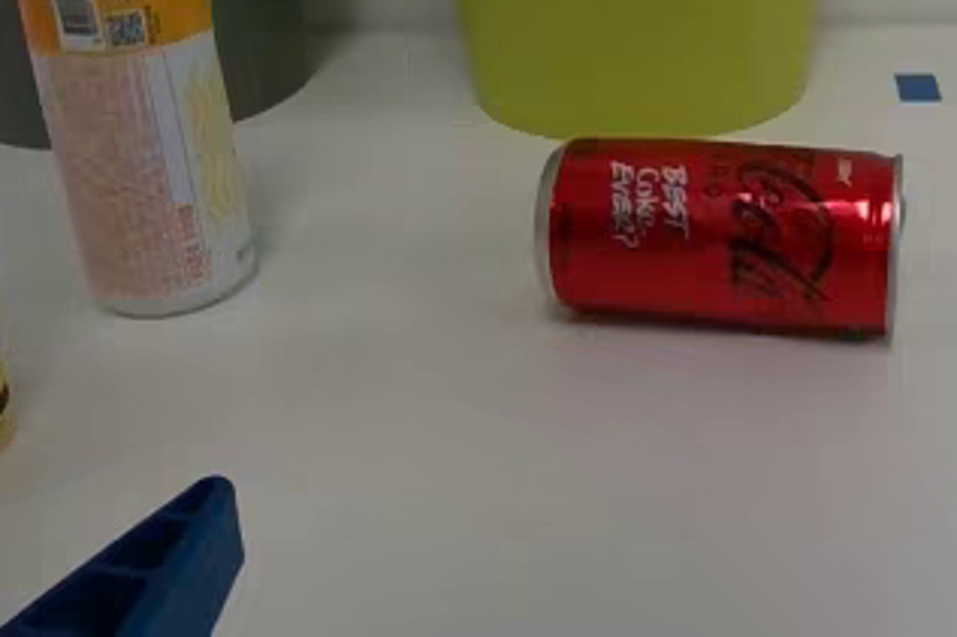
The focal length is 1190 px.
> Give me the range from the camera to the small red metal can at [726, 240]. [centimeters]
33.4
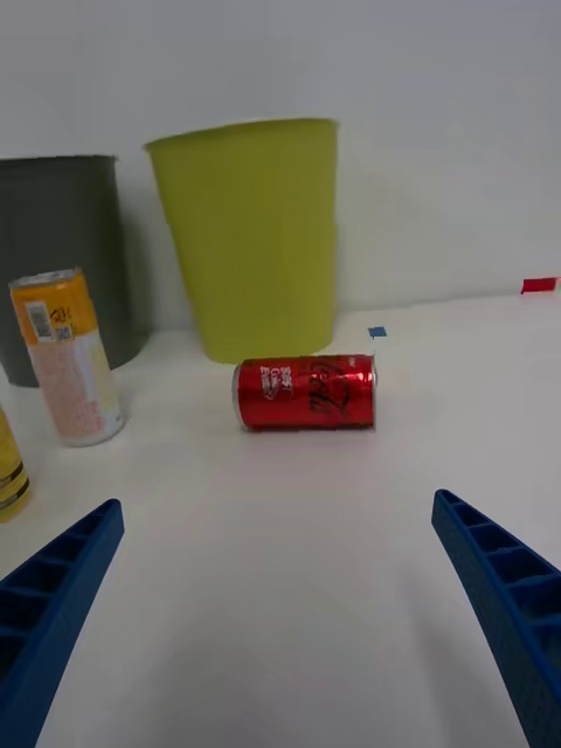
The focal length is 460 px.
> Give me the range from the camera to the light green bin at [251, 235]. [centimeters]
43.4
